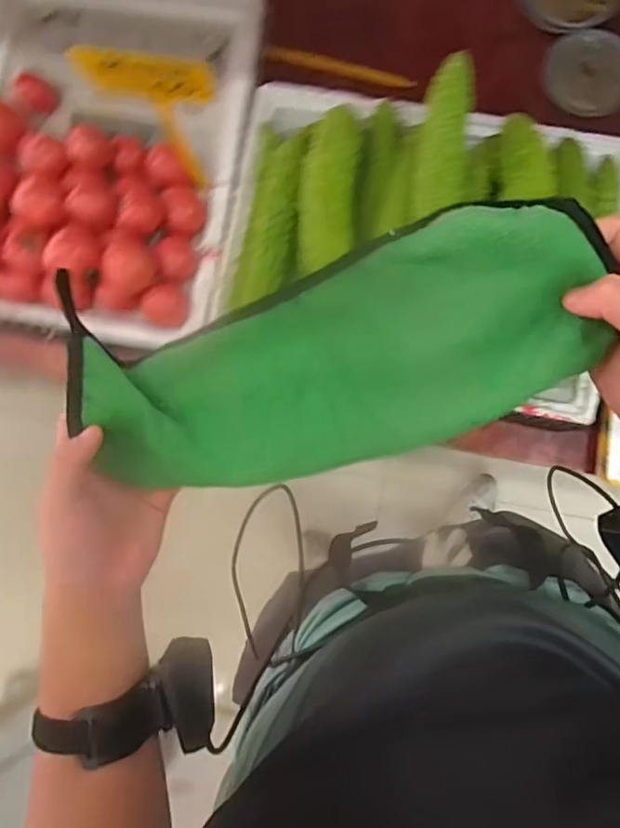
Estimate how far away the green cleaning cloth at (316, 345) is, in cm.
35.1
